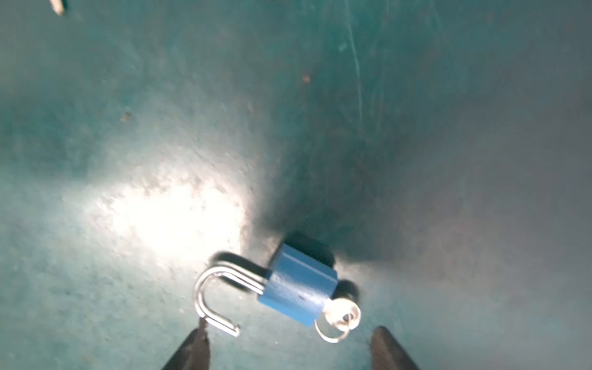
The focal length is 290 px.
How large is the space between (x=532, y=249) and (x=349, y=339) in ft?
0.266

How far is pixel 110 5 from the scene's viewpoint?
0.322ft

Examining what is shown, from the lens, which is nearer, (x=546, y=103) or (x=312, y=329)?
(x=546, y=103)

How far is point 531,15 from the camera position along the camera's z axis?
0.309 feet

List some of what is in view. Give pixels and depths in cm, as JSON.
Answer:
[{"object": "key", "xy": [343, 315], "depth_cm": 12.8}, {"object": "small blue padlock", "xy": [298, 287], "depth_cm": 11.4}]

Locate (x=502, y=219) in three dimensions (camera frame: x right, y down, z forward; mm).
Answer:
(79, 12, 114)

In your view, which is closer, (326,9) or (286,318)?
(326,9)

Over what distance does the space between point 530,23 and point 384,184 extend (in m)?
0.067

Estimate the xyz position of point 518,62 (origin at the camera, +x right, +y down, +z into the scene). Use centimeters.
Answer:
(7.4, -3.8, 9.8)

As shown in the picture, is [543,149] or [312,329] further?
[312,329]

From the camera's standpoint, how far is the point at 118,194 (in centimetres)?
11.8

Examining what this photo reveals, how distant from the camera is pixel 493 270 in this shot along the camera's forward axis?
120mm

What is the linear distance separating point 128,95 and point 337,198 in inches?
3.40

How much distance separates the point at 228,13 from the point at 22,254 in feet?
0.432

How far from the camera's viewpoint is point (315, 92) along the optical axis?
104mm

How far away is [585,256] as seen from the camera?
0.116m

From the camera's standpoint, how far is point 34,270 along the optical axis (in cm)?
12.9

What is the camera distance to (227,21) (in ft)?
0.322
